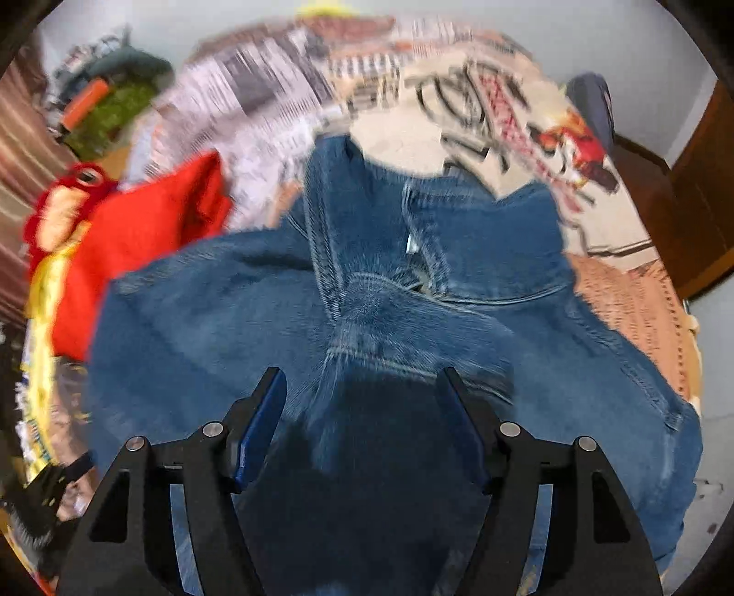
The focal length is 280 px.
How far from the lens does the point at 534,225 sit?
15.5 cm

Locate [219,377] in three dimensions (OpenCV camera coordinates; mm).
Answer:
(-81, 43, 148)

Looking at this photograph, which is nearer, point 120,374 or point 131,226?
point 120,374

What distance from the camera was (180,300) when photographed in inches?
6.88

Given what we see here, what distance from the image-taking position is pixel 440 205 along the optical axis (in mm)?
168

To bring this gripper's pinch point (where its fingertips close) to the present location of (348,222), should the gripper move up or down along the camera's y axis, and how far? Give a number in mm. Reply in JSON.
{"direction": "up", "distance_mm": 81}

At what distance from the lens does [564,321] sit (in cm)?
15.6

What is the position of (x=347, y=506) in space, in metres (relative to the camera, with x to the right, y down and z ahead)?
(-0.005, 0.096, 0.109)

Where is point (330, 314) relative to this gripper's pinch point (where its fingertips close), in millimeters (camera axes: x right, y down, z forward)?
(-16, -31, 30)

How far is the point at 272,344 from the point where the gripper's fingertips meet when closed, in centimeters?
5.9

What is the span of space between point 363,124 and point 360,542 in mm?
304

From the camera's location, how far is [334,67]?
34.9 cm

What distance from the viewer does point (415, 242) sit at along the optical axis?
0.545 ft

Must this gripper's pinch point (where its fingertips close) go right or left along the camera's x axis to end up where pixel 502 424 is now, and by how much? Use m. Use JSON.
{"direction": "right", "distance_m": 0.042}

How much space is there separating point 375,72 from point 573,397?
0.47 m

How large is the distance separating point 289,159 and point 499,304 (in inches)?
9.02

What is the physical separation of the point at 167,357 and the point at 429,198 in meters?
0.20

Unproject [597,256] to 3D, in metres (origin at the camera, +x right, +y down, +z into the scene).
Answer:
(0.218, -0.043, 0.185)

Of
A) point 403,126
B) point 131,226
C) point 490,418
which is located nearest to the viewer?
point 490,418

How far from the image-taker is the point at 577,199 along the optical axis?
22.0 centimetres

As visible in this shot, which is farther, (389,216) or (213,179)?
(213,179)

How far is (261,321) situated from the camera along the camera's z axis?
163 mm

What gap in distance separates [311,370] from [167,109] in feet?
1.59

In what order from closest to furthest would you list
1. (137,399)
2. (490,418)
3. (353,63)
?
(490,418) → (137,399) → (353,63)

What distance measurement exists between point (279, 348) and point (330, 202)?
8.6cm

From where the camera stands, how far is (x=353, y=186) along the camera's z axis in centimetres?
14.7

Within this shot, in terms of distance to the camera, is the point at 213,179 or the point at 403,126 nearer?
the point at 403,126
